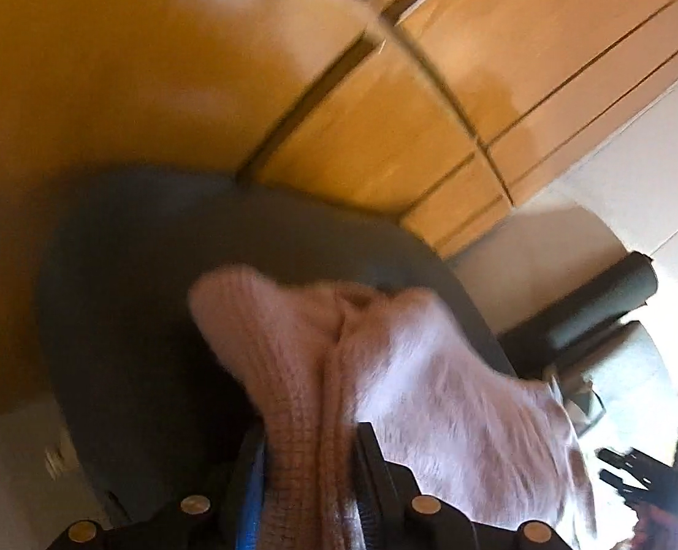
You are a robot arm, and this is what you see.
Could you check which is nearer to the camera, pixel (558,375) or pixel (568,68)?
pixel (568,68)

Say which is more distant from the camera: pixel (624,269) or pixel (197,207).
pixel (624,269)

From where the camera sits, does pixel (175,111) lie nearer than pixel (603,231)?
yes

